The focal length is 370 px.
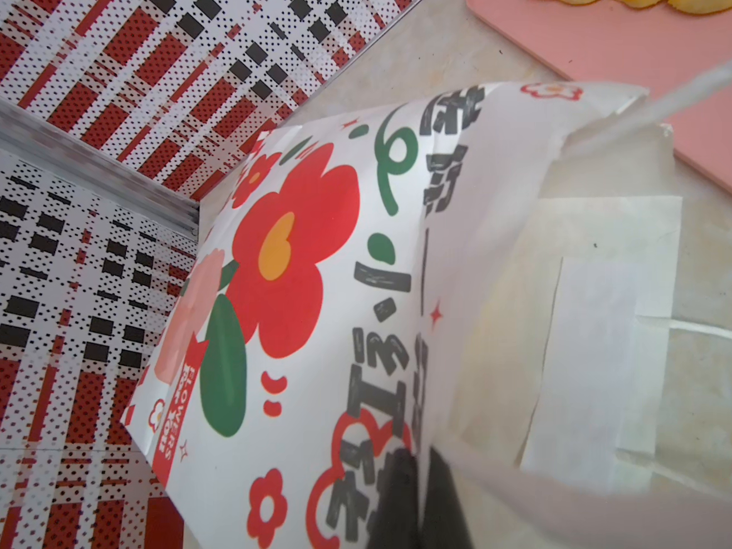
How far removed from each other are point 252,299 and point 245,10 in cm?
43.0

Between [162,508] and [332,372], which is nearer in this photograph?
[332,372]

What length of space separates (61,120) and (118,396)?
324 mm

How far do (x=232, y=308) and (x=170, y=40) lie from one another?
16.90 inches

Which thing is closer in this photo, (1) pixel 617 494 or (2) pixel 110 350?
(1) pixel 617 494

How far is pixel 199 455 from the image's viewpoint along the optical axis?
0.176 meters

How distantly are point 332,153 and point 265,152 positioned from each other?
0.246ft

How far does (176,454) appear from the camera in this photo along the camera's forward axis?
0.626ft

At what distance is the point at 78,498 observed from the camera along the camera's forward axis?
380 mm

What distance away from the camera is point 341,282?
145mm

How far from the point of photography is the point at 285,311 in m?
0.161

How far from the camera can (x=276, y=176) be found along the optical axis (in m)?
0.211

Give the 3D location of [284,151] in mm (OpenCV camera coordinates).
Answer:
(-45, -67, 222)

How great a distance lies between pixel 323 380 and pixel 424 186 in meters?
0.074

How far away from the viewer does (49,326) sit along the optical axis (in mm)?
433

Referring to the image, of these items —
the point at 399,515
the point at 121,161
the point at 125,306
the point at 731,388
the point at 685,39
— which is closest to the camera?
the point at 399,515

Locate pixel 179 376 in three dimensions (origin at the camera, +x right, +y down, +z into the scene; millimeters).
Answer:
(-93, 48, 209)

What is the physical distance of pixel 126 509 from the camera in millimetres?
402

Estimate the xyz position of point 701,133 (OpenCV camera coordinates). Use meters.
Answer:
(0.201, -0.079, 0.195)

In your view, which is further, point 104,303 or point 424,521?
point 104,303

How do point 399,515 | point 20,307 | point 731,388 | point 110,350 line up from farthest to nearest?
point 110,350 → point 20,307 → point 731,388 → point 399,515

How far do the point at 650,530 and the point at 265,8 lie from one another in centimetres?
57.1

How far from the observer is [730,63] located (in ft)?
0.628
